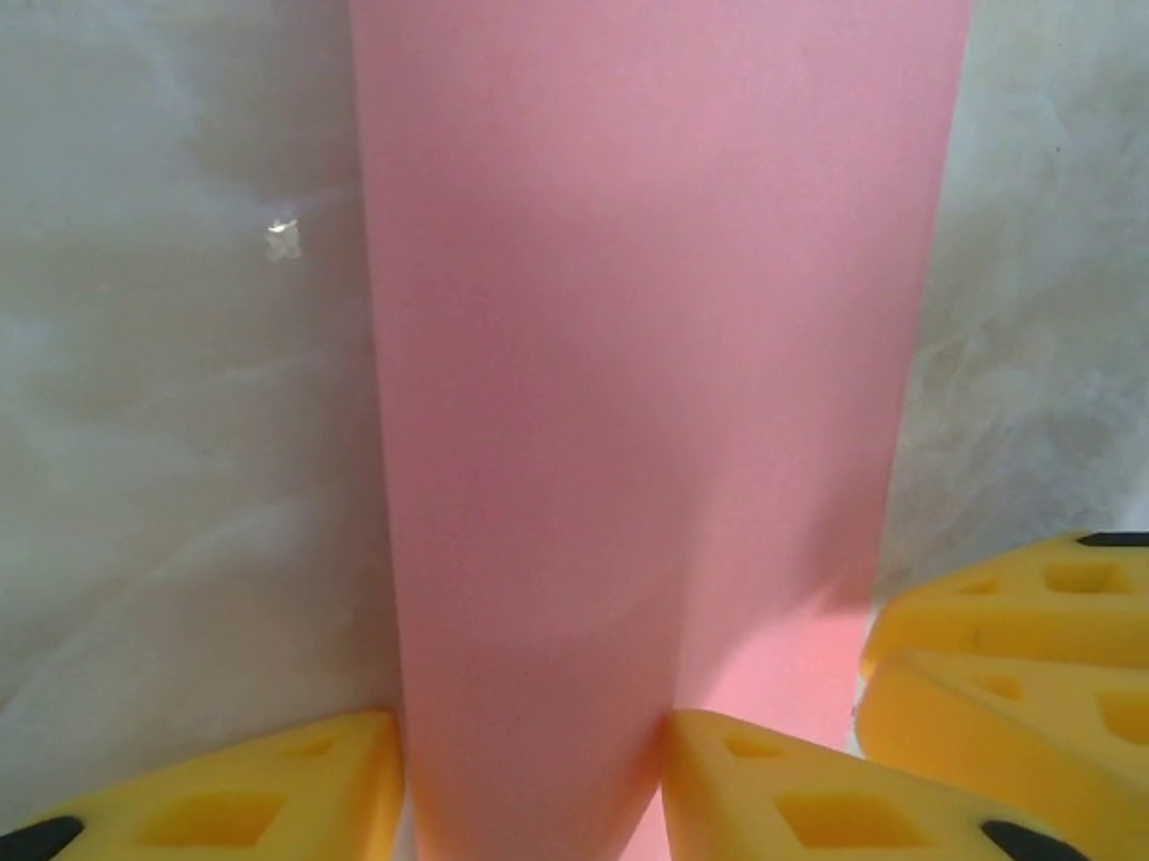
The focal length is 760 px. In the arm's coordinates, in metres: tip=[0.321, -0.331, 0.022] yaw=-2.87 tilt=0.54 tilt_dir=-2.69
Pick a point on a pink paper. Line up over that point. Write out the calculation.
Pink paper: at (653, 209)
Going straight down, the gripper lands at: (529, 742)
Gap right in the picture ≈ 0.015 m
Gap up in the picture ≈ 0.062 m
Picture right, in the arm's axes = (cos(yaw), sin(yaw)) = (cos(-2.87), sin(-2.87)) = (-0.963, -0.268)
Picture up, in the arm's axes = (-sin(yaw), cos(yaw)) = (0.268, -0.963)
Move = gap right × picture right + gap up × picture up = 0.015 × (-0.963, -0.268) + 0.062 × (0.268, -0.963) = (0.002, -0.064) m
Target = tip + move = (0.321, -0.331) + (0.002, -0.064) = (0.323, -0.395) m
Distance to move = √(0.002² + (-0.064)²) = 0.064 m
Lined up before the move (within 0.02 m)? 0.064 ≥ 0.02, so no
